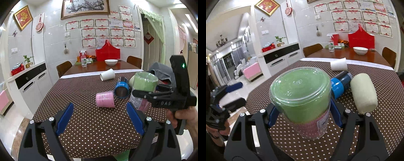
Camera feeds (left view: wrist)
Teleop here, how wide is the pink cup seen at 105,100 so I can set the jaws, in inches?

2.6 in

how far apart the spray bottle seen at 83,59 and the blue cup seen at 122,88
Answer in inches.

28.7 in

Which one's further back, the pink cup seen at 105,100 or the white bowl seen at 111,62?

The white bowl

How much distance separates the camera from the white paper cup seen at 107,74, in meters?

0.505 m

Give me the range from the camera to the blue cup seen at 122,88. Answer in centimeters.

33.2 cm

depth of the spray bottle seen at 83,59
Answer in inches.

36.0 in

